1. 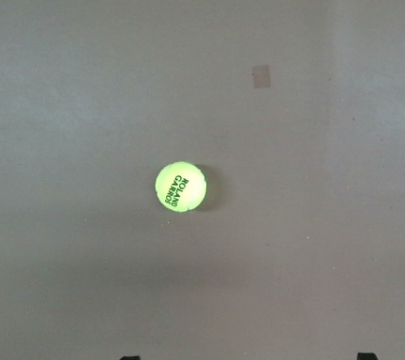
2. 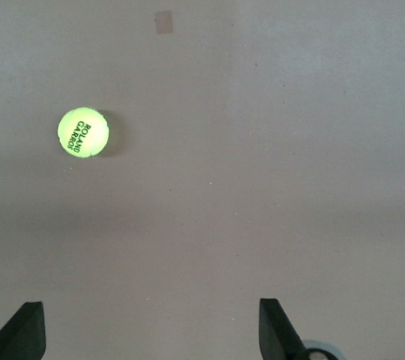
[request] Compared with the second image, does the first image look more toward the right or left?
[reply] Left
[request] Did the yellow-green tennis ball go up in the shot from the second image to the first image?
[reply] No
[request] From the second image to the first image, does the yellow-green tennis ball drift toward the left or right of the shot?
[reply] Right
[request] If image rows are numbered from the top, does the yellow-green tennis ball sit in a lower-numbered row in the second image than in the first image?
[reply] Yes
